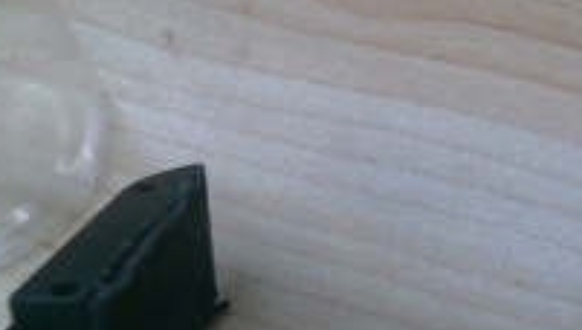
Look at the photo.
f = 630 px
Prompt: Compute the depth of the surface at x=111, y=128 in camera coordinates.
Response: It's roughly 12.5 cm from the lens.

Prompt: In three-dimensional space, how far apart are the surface at x=111, y=128 and the surface at x=534, y=244?
Response: Straight line: 8.0 cm.

Prompt: dist the surface at x=557, y=169 to the surface at x=511, y=131?
Response: That's roughly 1.1 cm.

Prompt: At what distance from the camera does the surface at x=256, y=261 appear?
Response: It's 10.8 cm away.

Prompt: is the camera less than 30 cm away from the surface at x=557, y=169
Response: Yes

Prompt: the surface at x=534, y=244 further from lens than the surface at x=470, y=1
Response: No

Prompt: 20 cm: is the surface at x=482, y=94 farther than that from the camera?
Response: No

Prompt: So how far is the surface at x=256, y=261 from the surface at x=470, y=1?
Response: 7.0 cm or so.

